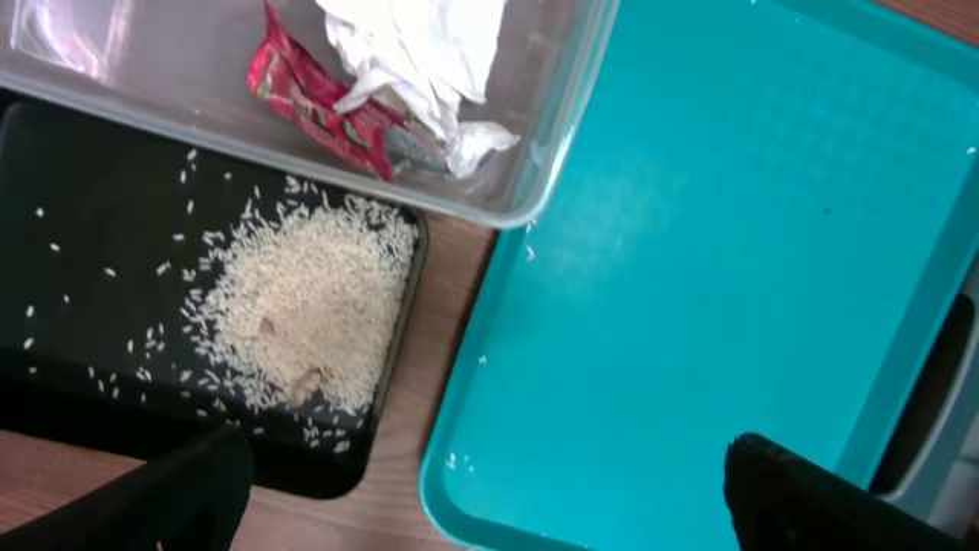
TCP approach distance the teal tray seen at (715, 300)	22.3 centimeters
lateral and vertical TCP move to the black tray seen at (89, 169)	left: 24.2 centimeters, then up: 0.1 centimeters
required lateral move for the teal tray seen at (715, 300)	right
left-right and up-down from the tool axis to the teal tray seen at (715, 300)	right: 15.0 centimeters, then down: 8.9 centimeters
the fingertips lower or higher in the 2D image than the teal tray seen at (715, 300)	lower
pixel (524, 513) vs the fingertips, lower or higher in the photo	lower
